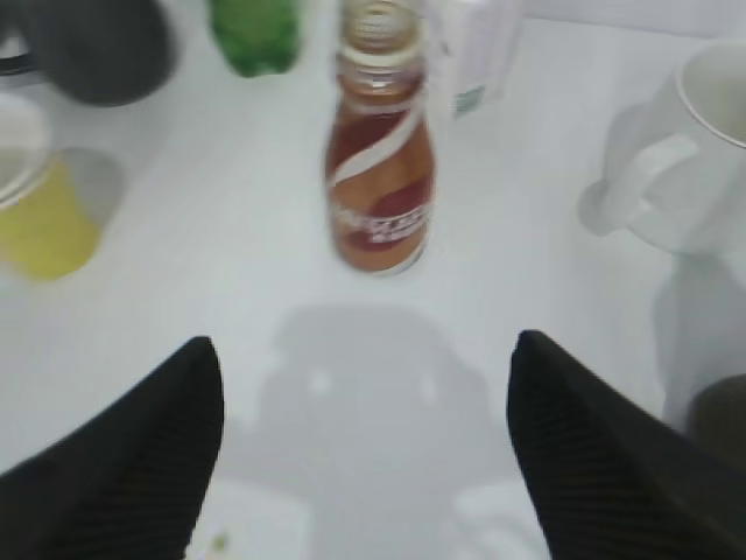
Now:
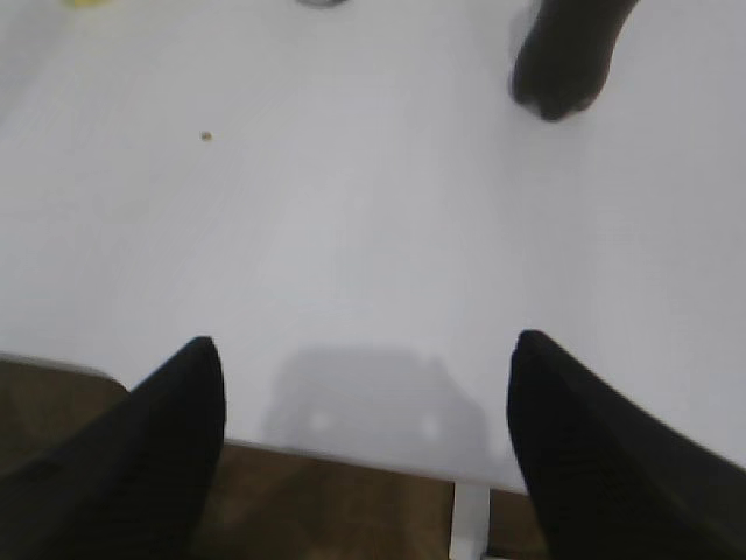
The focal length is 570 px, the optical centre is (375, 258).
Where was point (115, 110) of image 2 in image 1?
hidden
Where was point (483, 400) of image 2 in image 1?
out of view
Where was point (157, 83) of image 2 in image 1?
hidden
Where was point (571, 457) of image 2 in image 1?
on the gripper
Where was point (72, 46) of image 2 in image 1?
[34, 366]
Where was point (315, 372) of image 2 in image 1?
out of view
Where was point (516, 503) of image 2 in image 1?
out of view
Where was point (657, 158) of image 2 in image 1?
out of view
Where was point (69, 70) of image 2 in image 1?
[27, 416]
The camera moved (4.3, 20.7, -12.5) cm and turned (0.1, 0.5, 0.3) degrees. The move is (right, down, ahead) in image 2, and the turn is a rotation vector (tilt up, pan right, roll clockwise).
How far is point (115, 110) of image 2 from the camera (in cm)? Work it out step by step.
Same point in image 1: hidden, so can't triangulate
Estimated depth ≈ 38.2 cm
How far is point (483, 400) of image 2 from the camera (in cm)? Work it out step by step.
Same point in image 1: out of view, so can't triangulate
Estimated depth ≈ 29.3 cm
